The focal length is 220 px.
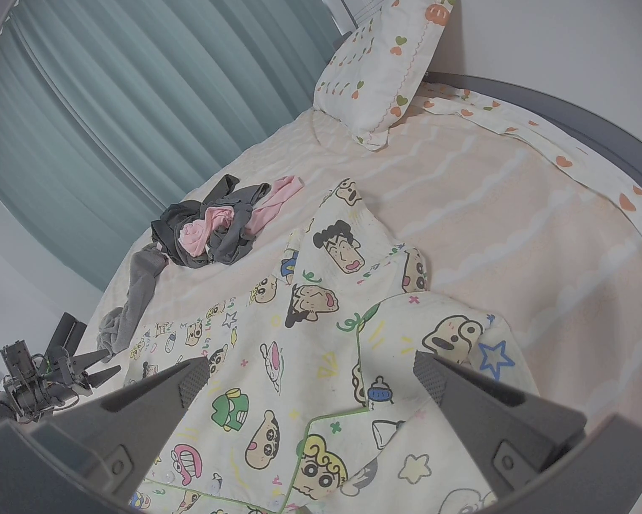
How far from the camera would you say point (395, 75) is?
0.33 m

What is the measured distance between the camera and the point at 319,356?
173 mm

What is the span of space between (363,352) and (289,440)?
0.294 ft

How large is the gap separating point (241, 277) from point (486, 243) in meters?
0.32

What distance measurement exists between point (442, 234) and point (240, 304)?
0.847ft

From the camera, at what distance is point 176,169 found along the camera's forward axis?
124.8 cm

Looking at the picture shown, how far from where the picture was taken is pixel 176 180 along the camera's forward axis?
129.8cm

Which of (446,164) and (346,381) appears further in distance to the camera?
(446,164)

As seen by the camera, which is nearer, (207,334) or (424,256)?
(424,256)

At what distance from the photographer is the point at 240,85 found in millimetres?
1007

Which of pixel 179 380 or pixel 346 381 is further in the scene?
pixel 346 381

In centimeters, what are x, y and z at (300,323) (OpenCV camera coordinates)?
(-1.8, 6.0, 19.2)

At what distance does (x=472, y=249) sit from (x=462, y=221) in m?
0.04

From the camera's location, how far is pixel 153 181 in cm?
125.4

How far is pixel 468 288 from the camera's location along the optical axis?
0.17m

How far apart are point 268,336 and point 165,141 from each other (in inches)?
60.66

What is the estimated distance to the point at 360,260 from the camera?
8.48 inches

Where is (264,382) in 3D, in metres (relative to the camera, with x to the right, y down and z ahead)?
(-0.053, 0.123, 0.191)

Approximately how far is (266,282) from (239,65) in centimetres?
135.2

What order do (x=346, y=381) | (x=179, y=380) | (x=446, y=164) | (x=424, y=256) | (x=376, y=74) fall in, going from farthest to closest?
(x=376, y=74) → (x=446, y=164) → (x=424, y=256) → (x=346, y=381) → (x=179, y=380)

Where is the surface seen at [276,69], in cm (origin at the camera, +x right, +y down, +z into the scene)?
(-24.4, -108.2, 100.0)

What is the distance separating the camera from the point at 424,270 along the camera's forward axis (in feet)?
0.60

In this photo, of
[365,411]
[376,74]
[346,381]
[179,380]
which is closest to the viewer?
[179,380]
